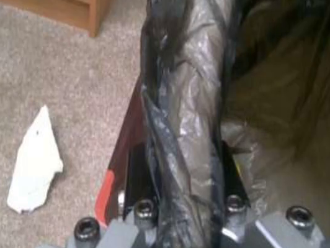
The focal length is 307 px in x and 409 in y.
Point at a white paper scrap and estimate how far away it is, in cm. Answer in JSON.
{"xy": [33, 162], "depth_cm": 44.0}
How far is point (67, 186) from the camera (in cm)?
46.6
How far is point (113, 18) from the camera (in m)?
0.699
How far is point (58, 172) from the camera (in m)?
0.477
